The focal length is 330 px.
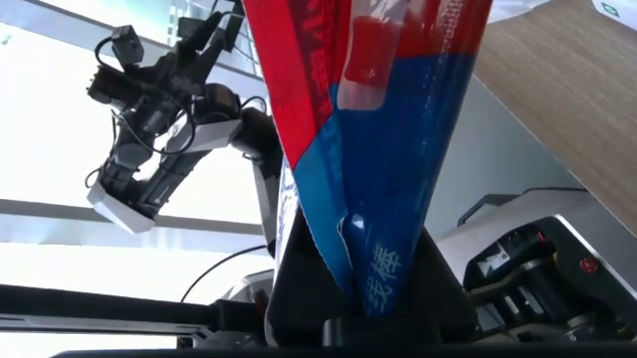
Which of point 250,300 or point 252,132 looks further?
point 252,132

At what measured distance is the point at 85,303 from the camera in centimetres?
31.0

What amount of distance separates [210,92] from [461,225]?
911mm

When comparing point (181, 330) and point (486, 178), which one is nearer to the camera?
point (181, 330)

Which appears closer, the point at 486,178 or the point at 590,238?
the point at 590,238

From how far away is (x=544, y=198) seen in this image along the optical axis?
0.872 metres

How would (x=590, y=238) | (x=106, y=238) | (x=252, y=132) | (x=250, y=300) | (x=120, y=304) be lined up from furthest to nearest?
(x=106, y=238) → (x=590, y=238) → (x=252, y=132) → (x=250, y=300) → (x=120, y=304)

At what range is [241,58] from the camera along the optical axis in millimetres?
3142

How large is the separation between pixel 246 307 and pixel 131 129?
0.342 meters

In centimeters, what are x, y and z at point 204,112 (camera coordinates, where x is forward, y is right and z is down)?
(53.8, -18.9, -10.6)

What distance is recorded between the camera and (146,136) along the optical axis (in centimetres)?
54.3

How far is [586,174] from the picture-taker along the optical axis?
314 mm

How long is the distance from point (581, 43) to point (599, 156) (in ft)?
0.411

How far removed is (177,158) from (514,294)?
88.8cm

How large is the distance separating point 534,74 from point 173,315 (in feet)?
1.633

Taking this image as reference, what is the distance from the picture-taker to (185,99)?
514mm

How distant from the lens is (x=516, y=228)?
918mm

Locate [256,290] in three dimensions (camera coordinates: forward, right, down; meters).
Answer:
(0.480, -0.092, 0.170)

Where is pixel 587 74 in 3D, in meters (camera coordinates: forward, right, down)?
(0.330, 0.275, -0.105)

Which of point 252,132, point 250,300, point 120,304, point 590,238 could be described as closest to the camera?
point 120,304

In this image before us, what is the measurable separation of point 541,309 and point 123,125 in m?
1.028

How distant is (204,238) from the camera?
192.6 cm

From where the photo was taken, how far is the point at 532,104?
0.369 m
